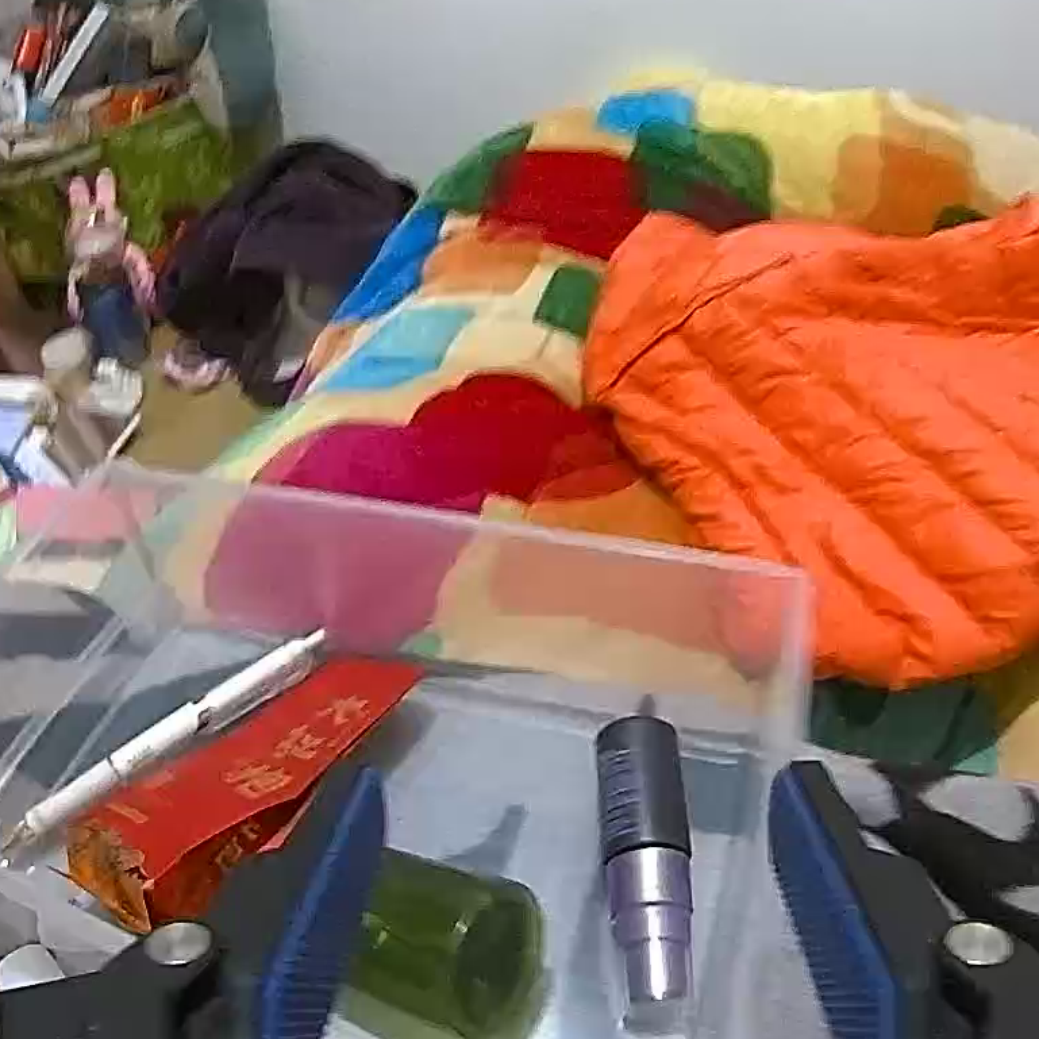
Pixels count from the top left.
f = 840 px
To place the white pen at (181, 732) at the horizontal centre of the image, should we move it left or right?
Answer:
right
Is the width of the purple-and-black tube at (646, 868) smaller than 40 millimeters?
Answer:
yep
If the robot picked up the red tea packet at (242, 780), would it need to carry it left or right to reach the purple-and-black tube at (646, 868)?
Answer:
right
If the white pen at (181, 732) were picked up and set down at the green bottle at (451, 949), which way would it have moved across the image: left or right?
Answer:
right
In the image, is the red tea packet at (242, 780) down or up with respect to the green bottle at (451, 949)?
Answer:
up
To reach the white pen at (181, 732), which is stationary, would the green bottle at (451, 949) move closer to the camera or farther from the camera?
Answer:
farther
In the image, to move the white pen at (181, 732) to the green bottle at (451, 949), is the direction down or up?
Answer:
down
